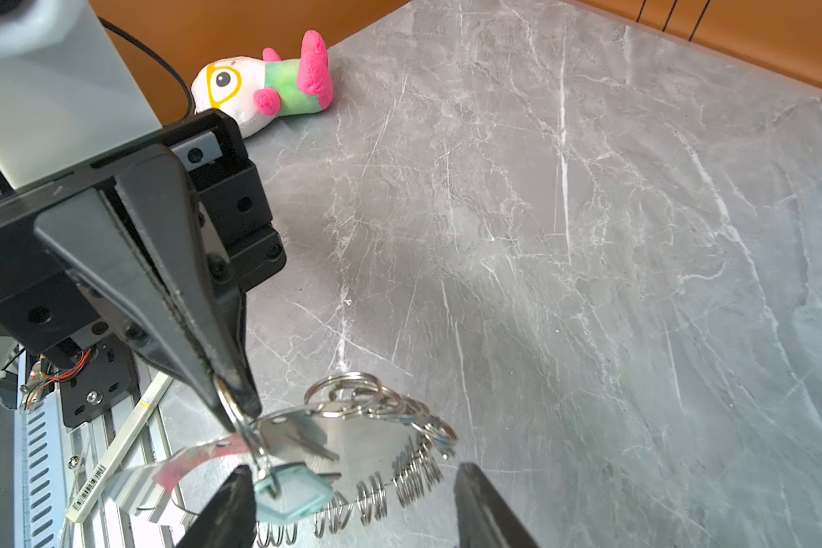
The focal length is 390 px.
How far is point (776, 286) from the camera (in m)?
0.30
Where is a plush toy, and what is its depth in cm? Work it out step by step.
Position in the image: (259, 91)
Edges: (197, 110), (328, 67)
Size in the image = sqrt((328 - 197)^2 + (110 - 67)^2) = 138 px
Real size: about 17.5 cm
Depth = focal length * real size / size in the image = 390 * 17.5 / 138 = 49.5 cm
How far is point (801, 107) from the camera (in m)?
0.39
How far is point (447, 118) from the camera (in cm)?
48.5
